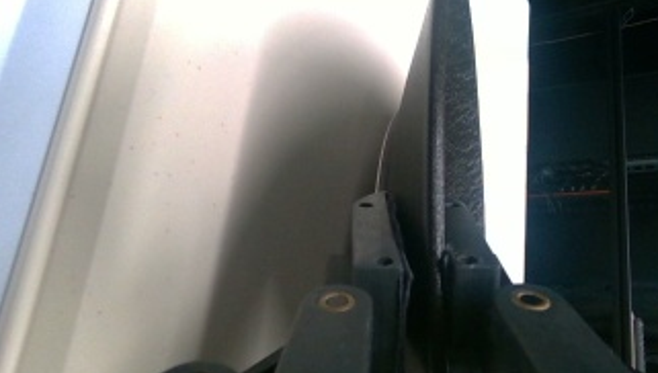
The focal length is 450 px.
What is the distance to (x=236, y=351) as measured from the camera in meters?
0.138

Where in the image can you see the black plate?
(451, 111)

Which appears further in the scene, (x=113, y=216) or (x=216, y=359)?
(x=216, y=359)

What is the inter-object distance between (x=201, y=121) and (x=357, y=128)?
0.276 ft

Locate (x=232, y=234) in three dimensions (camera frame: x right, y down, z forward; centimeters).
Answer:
(-2.9, 1.5, 13.9)

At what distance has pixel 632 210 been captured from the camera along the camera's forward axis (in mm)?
1588

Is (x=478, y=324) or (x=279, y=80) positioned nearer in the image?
(x=478, y=324)

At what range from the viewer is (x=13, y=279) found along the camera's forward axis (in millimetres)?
93

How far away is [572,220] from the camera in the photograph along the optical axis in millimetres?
1684

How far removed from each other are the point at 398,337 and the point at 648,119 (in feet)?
5.052

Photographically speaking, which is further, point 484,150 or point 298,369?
point 484,150

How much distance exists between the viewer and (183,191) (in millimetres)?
126

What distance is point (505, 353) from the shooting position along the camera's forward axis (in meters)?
0.062

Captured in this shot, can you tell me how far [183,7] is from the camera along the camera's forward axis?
0.425ft

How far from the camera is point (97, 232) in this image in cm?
10.7

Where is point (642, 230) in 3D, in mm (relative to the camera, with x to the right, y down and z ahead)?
(1127, 158, 1500)

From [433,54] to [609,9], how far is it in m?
1.394

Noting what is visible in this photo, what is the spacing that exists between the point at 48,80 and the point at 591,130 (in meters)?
1.511
